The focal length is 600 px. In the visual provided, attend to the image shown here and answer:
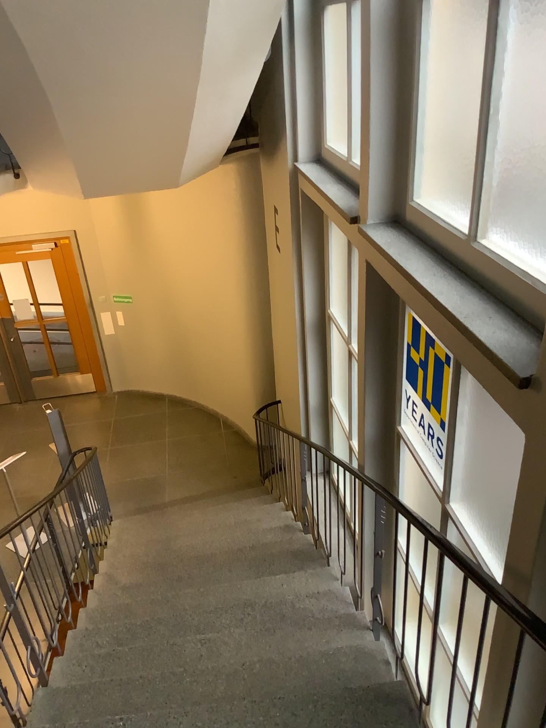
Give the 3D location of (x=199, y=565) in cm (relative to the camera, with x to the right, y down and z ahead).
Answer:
(-51, 148, 425)

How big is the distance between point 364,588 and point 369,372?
116cm

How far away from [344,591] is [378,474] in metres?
0.69

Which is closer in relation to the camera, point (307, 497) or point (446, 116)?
point (446, 116)

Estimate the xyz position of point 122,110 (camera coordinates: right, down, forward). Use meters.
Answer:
(-0.81, -1.33, 3.26)

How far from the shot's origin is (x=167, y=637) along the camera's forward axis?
3.20 meters

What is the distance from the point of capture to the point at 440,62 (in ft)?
7.97

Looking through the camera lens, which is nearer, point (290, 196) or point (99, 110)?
point (99, 110)

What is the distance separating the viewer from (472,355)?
6.17 ft

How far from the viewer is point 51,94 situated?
2971mm

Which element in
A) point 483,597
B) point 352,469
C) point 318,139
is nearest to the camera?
point 483,597

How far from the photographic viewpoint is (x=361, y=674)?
8.53 ft

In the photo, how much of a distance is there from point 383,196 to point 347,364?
98 centimetres

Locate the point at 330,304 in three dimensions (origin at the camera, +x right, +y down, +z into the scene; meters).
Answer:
(0.42, -0.37, 4.32)

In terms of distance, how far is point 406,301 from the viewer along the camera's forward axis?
2375 mm

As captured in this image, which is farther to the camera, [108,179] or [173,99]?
[108,179]

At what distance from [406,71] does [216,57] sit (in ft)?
3.17

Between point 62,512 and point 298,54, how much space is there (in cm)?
335

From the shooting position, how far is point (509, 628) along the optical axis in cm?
147

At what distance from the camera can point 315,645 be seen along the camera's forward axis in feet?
9.45

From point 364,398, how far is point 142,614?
180 centimetres

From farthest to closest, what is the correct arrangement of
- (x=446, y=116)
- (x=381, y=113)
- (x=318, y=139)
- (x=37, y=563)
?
(x=318, y=139), (x=37, y=563), (x=381, y=113), (x=446, y=116)

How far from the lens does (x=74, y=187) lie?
176 inches
